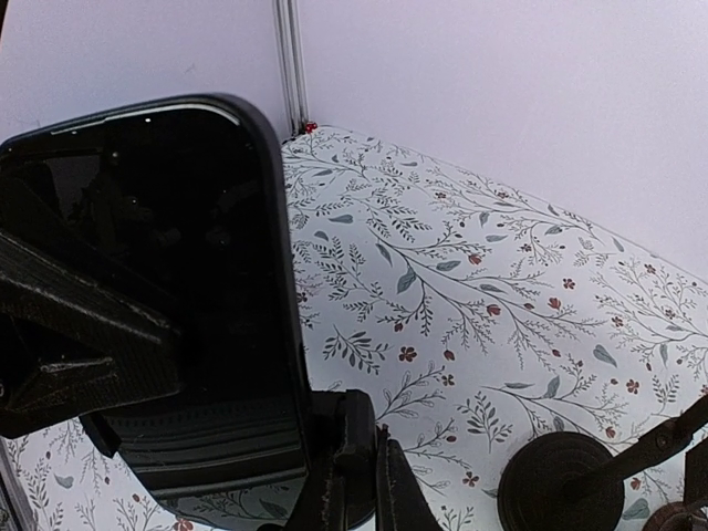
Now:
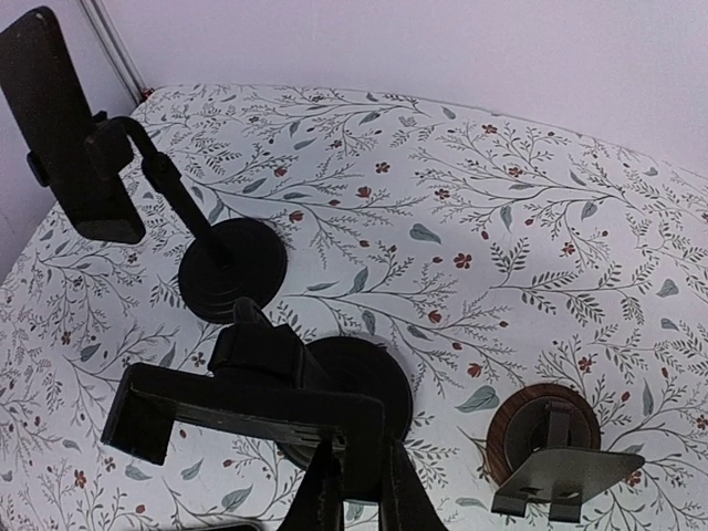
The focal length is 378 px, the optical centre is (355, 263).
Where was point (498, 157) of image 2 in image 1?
[657, 297]
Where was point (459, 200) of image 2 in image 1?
[630, 331]
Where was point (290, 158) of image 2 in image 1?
[483, 249]
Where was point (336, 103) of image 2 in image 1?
[521, 206]
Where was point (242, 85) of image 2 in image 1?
[423, 155]
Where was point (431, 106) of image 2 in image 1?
[604, 234]
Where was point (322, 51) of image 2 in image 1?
[521, 152]
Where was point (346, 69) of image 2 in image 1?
[537, 176]
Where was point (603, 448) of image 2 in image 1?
out of view
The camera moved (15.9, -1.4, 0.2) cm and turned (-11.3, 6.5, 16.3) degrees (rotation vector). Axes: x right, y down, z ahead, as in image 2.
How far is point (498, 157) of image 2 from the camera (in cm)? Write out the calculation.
In image 1: (657, 297)
Lens distortion: too large to triangulate
Depth by eye ≈ 39.1 cm
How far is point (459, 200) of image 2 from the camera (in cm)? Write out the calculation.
In image 1: (630, 331)
Lens distortion: too large to triangulate
Depth by eye ≈ 36.5 cm
